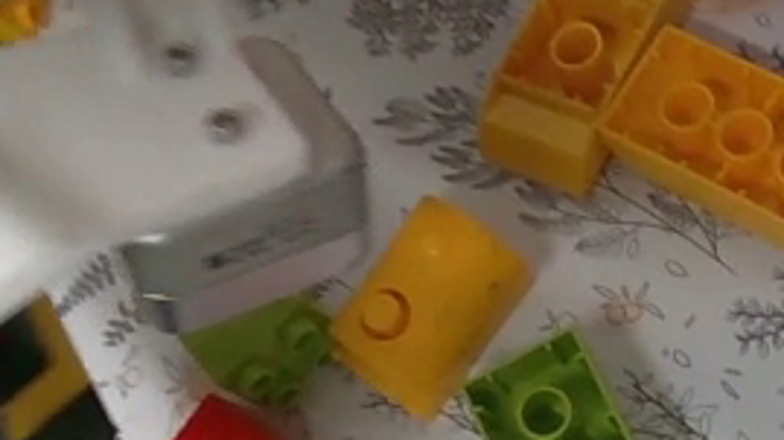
A person faces the camera. To push the orange lego at pixel (450, 281) toward the orange-yellow flame-printed plastic brick at pixel (700, 120), which way should they slide it, their left or right?
Left.
From the viewpoint of someone facing the lens, which side is the orange-yellow flame-printed plastic brick at pixel (700, 120) on when compared to the orange lego at pixel (450, 281), right or left?
Left.
